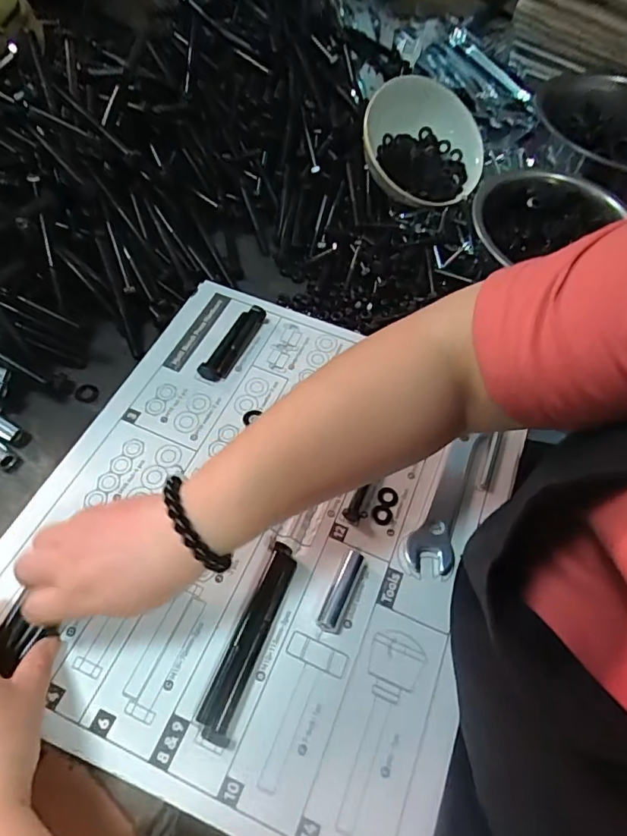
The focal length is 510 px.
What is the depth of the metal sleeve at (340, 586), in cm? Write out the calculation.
Endpoints: (356, 550), (325, 632)
Real span ≈ 6.1 cm
Apparent span = √((356 − 325)² + (632 − 550)²) = 88 px
Distance from the camera = focal length × real span / apparent span = 510 × 6.1 / 88 = 35.4 cm
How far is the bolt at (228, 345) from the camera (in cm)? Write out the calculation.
Endpoints: (263, 308), (206, 380)
Real span ≈ 8.3 cm
Apparent span = √((263 − 206)² + (380 − 308)²) = 92 px
Distance from the camera = focal length × real span / apparent span = 510 × 8.3 / 92 = 46.0 cm
